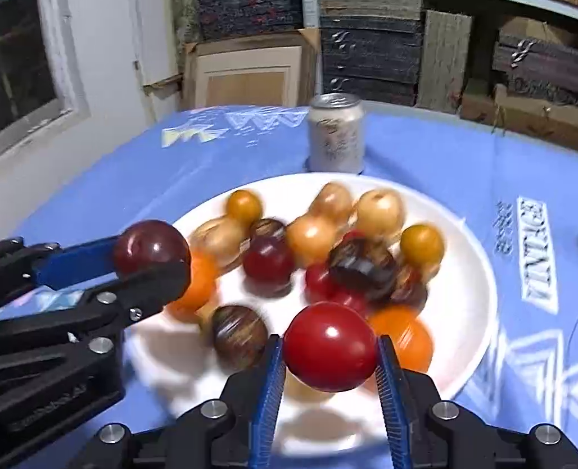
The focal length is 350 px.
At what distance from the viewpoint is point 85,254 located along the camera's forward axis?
0.483 feet

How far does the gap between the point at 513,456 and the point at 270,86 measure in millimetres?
1406

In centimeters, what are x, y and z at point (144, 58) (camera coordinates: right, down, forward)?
(-66.2, -78.5, 130.4)

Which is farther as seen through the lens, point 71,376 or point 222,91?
point 222,91

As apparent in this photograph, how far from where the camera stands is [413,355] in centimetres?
16.3

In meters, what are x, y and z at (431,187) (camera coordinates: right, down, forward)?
(0.153, -0.053, 0.351)

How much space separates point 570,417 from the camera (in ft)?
0.461

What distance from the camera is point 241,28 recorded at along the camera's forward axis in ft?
4.530

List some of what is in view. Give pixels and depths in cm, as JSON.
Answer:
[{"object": "plate", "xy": [470, 268], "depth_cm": 22.5}, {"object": "plum", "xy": [149, 245], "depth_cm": 14.9}, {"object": "tomato", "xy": [329, 358], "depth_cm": 10.4}]

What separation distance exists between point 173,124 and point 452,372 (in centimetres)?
62.2

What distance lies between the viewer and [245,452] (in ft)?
0.210

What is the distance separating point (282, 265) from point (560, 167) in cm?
43.6

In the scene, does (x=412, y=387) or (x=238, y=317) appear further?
(x=238, y=317)

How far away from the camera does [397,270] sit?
0.692 feet

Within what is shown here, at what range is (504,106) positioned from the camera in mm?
994

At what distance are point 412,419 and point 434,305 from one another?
0.175 m

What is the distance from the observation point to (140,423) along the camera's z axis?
0.187m

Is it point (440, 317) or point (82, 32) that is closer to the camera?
point (440, 317)
